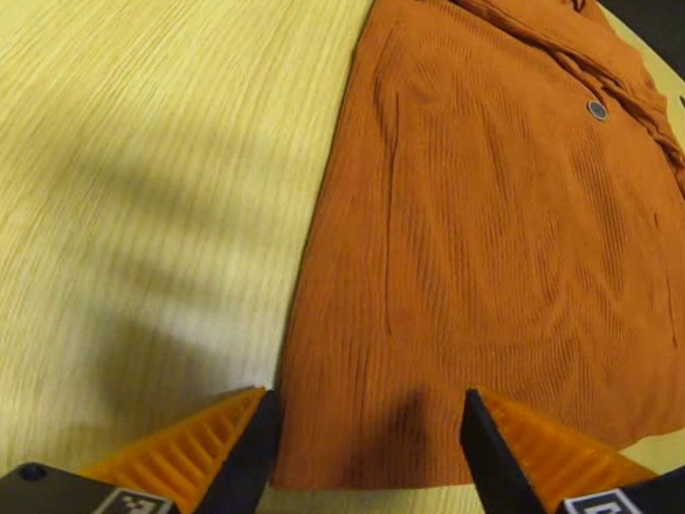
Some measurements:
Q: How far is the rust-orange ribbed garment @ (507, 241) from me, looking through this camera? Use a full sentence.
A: The camera is separated from the rust-orange ribbed garment @ (507, 241) by 222 mm.
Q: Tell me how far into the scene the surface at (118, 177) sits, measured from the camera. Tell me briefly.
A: The depth of the surface at (118, 177) is 152 mm.
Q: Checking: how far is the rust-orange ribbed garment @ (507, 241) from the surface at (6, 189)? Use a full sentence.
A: The distance of the rust-orange ribbed garment @ (507, 241) from the surface at (6, 189) is about 237 mm.
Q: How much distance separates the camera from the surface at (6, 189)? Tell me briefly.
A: The surface at (6, 189) is at a depth of 129 mm.
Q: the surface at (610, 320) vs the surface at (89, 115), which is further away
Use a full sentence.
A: Of the surface at (610, 320) and the surface at (89, 115), the more remote from the camera is the surface at (610, 320).
